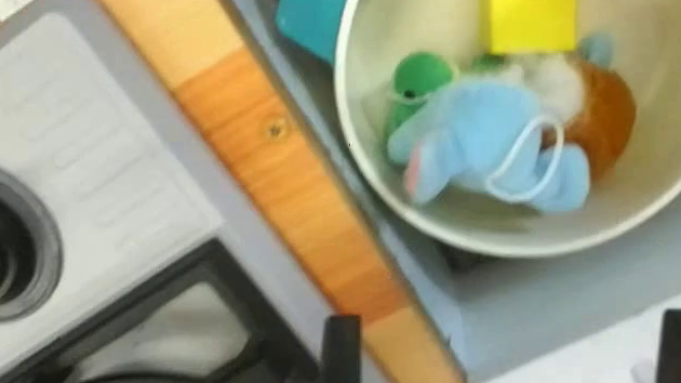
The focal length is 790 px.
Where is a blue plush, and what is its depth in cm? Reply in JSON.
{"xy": [451, 145], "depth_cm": 23.3}
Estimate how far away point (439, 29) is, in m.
0.273
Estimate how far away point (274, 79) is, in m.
0.220
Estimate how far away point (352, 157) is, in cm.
25.9
